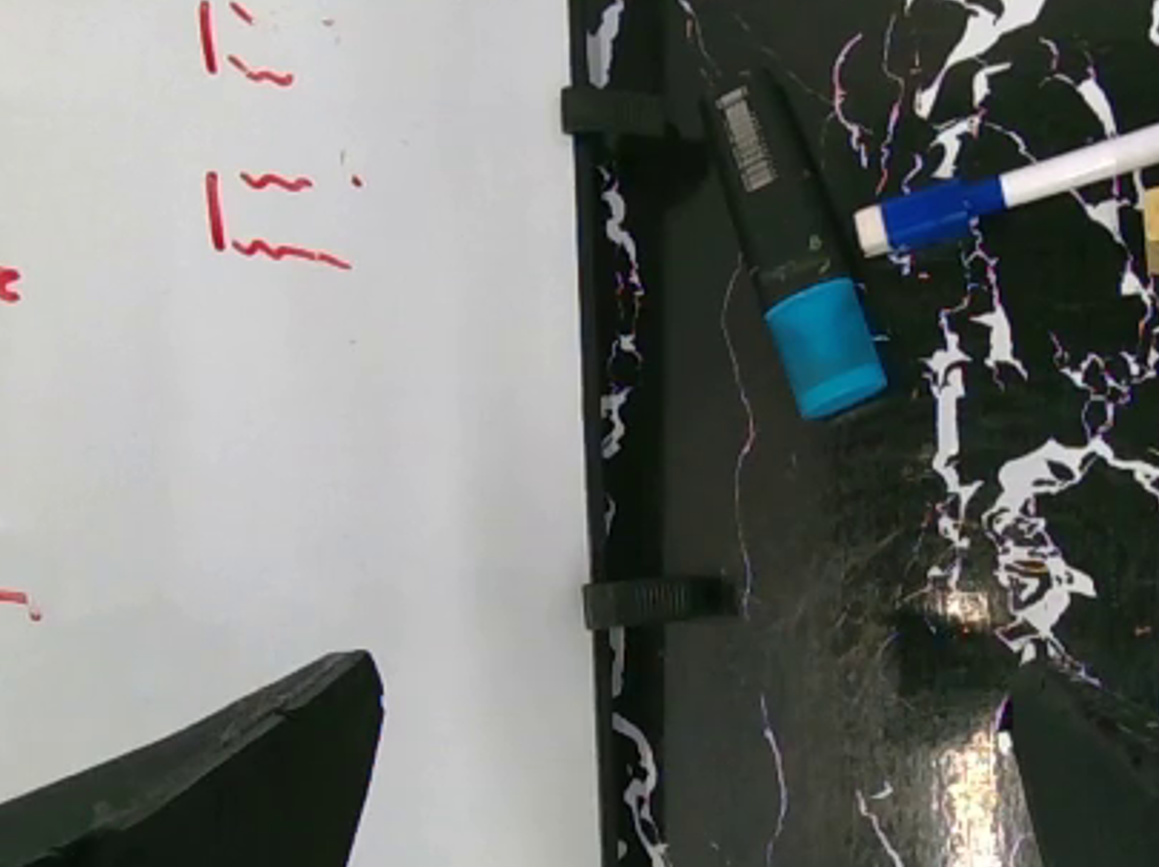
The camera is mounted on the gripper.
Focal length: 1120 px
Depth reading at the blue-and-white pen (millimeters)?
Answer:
The distance between the lens and the blue-and-white pen is 306 mm.
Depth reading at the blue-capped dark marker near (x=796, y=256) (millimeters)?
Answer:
The distance between the lens and the blue-capped dark marker near (x=796, y=256) is 315 mm.
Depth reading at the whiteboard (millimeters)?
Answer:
The distance between the lens and the whiteboard is 271 mm.
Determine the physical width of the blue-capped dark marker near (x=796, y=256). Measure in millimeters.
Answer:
Side to side, the width of the blue-capped dark marker near (x=796, y=256) is about 26 mm.
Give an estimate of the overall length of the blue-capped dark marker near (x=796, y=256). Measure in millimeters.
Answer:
The estimate for the length of the blue-capped dark marker near (x=796, y=256) is 104 mm.
